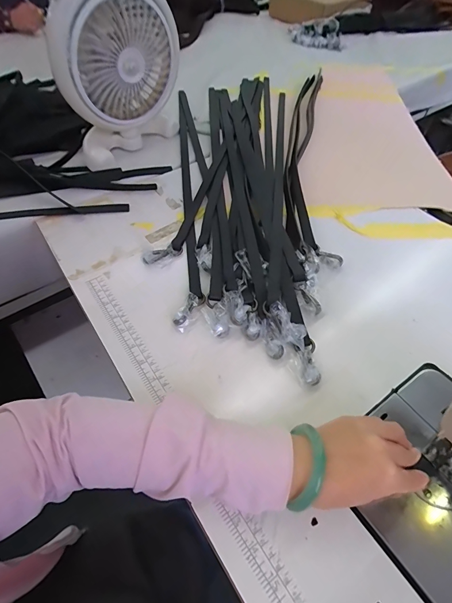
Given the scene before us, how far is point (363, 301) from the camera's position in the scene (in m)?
0.428

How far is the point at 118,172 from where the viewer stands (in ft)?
1.950

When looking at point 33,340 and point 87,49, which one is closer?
point 87,49

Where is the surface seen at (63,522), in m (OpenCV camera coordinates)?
(-0.260, 0.353, 0.529)

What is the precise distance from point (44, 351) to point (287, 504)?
0.601m

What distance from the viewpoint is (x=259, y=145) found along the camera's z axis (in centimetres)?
65.2

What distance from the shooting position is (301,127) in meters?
0.691

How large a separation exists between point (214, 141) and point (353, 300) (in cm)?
44.1

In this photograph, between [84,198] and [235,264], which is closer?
[235,264]

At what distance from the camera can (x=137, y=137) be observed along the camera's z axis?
0.667 m

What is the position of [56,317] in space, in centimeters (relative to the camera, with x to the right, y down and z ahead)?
(-38.0, 3.7, 74.1)

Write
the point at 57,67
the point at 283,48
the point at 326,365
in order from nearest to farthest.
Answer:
the point at 326,365 → the point at 57,67 → the point at 283,48

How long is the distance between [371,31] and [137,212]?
1269 mm

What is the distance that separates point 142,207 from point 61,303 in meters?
0.362

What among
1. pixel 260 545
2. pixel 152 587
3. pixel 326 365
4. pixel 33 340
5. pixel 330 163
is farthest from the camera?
pixel 33 340

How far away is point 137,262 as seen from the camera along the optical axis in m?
0.468

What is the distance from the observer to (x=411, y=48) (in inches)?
48.56

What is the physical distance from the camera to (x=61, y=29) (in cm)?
47.7

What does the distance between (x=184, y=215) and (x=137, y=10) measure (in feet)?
1.069

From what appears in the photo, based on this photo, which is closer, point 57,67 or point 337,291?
point 337,291

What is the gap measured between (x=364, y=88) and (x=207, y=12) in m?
0.794

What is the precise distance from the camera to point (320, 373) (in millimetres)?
365

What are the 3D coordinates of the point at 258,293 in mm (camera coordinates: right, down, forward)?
(41, -10, 420)
